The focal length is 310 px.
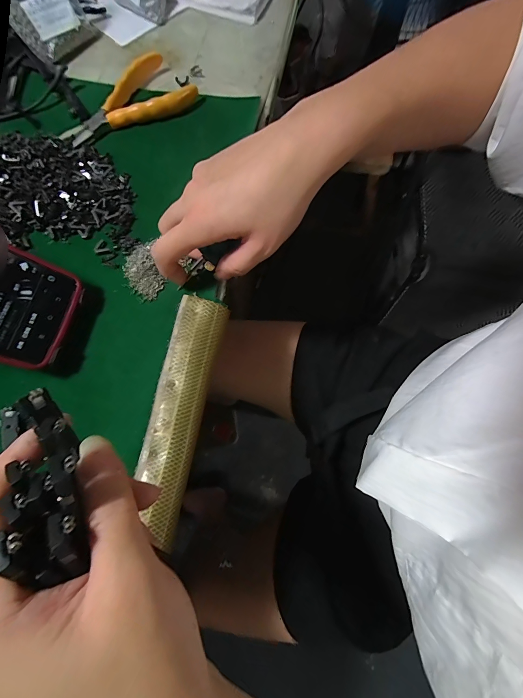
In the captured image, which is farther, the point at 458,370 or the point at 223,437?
the point at 223,437

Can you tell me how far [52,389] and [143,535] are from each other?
17.7 centimetres

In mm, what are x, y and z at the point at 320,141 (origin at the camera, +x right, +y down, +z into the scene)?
(35, -125, 187)

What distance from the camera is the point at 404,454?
21.9 cm

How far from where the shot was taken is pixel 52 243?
11.22 inches

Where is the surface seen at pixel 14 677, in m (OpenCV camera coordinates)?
(-0.076, 0.101, 0.096)

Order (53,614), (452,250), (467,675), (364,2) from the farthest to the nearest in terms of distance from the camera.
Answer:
(452,250) → (364,2) → (467,675) → (53,614)

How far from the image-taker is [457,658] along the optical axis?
17.9cm

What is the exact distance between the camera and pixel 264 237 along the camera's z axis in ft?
0.687

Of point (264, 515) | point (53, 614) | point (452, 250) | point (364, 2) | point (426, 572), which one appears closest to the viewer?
point (53, 614)

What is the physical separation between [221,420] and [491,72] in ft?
2.749

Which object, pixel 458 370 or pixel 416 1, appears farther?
pixel 416 1

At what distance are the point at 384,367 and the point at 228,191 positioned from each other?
283mm

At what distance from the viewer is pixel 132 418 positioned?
0.797 feet

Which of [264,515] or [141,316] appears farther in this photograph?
[264,515]

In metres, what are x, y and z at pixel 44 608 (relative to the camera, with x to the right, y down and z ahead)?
(-0.072, 0.086, 0.103)

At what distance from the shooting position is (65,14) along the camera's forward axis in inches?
13.59

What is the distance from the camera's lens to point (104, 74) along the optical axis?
14.29 inches

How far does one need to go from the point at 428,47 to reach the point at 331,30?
4.180 feet

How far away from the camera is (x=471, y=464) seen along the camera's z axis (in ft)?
0.594

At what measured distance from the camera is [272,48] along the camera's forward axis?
36.6 centimetres

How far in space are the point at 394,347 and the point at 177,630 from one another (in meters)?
0.372
